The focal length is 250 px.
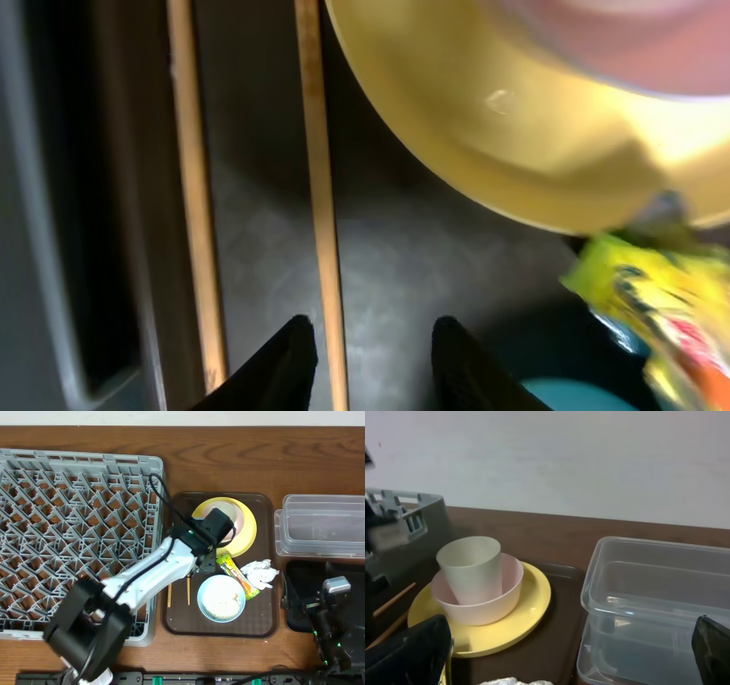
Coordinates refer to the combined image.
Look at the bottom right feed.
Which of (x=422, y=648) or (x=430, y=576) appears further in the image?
(x=430, y=576)

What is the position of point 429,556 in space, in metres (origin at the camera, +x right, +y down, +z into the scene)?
(-0.211, 0.016, 0.462)

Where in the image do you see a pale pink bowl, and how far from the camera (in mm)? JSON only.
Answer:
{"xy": [479, 607], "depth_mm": 296}

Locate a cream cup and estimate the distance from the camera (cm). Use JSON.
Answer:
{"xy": [472, 566], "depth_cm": 28.5}

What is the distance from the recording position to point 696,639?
0.088m

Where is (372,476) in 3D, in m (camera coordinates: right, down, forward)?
(-0.507, -0.209, 0.756)

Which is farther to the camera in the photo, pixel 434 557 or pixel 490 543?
pixel 434 557

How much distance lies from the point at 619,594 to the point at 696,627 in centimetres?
26.6

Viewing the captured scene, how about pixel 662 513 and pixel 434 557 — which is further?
pixel 662 513

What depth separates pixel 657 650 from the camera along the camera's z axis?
205 mm

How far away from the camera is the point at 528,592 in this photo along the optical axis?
0.366 m

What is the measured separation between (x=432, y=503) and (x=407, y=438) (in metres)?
0.324

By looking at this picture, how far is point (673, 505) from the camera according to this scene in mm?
543

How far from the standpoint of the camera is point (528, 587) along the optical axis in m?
0.373

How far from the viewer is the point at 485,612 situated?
304 millimetres

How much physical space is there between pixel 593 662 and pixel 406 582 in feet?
1.050

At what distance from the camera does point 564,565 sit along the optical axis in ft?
1.398

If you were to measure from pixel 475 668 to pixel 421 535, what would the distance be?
0.269 meters

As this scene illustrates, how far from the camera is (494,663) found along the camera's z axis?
275 mm
